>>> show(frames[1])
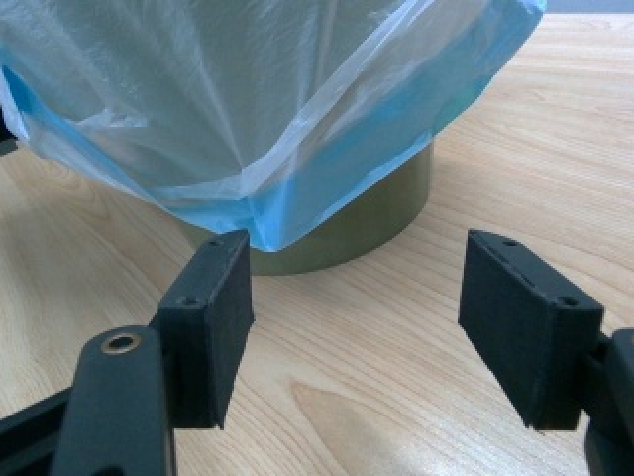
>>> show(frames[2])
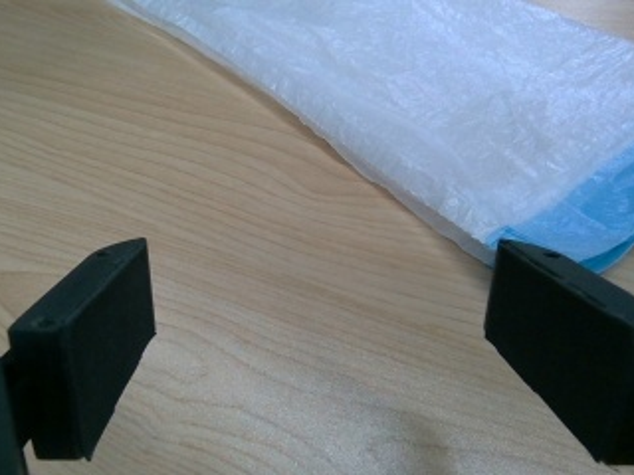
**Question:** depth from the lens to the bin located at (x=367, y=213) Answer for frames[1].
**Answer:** It's 21.3 centimetres away.

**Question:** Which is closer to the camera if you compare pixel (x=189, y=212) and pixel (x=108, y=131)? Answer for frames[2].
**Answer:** Pixel (x=189, y=212), I think.

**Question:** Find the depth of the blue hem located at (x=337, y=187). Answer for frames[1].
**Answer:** 18.8 centimetres from the camera.

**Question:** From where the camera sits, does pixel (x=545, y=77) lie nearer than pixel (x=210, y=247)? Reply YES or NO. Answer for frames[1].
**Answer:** NO

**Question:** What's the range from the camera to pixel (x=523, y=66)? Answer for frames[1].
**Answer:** Somewhere near 37.3 centimetres.

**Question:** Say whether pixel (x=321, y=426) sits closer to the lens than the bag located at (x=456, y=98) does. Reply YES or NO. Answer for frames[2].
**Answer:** YES

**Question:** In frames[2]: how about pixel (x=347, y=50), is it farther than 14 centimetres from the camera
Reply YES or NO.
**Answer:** YES

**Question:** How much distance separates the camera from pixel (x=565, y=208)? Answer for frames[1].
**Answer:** Around 22.1 centimetres.

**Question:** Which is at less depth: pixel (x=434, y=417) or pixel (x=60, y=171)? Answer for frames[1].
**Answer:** Pixel (x=434, y=417) is nearer the lens.

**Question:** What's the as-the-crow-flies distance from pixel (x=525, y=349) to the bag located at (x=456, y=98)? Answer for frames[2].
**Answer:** Around 18.9 centimetres.

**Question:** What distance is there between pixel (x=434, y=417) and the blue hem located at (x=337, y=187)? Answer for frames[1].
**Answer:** roughly 9.8 centimetres

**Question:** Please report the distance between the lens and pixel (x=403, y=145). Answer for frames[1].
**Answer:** Close to 18.9 centimetres.

